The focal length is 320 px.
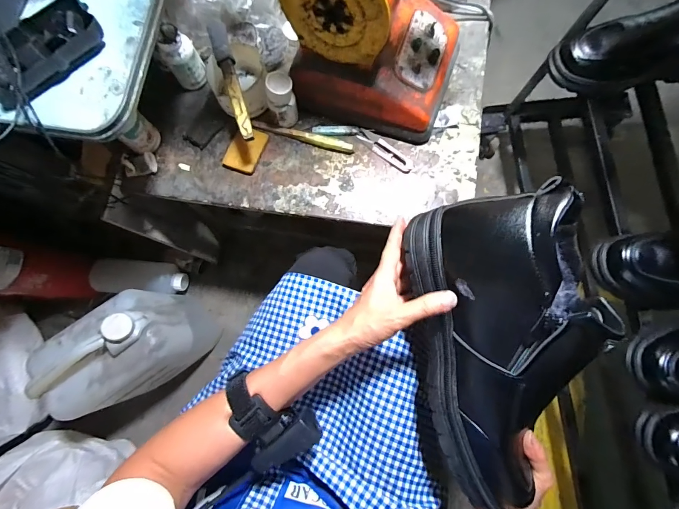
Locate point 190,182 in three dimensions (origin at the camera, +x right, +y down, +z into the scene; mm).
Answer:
(-233, -113, 504)

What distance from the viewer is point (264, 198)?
50.2 centimetres

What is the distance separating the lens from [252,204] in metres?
0.50

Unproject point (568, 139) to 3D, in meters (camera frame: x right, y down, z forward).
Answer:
(0.536, -0.269, 0.754)

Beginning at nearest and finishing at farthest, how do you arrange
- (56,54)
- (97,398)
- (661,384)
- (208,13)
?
(56,54)
(661,384)
(208,13)
(97,398)

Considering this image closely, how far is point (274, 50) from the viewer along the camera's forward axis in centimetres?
53.4

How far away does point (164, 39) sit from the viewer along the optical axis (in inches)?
18.40

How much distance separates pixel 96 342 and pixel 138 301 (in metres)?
0.09

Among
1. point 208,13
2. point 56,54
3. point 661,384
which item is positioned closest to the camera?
point 56,54

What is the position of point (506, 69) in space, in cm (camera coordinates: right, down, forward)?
(49.4, -54.8, 95.6)

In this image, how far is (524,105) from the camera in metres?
0.76

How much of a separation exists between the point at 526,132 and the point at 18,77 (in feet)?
3.38

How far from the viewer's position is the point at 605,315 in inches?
10.69

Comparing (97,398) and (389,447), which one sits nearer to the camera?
(389,447)

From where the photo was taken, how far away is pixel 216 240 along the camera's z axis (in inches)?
31.33

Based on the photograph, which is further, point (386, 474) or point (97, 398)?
point (97, 398)

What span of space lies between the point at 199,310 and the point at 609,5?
1.47m

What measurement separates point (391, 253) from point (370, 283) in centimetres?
3.9

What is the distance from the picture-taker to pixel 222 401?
0.987ft

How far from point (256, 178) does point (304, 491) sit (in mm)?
423

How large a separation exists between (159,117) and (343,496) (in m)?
0.59

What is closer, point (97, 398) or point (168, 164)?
point (168, 164)

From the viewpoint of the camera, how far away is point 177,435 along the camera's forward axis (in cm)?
29.6
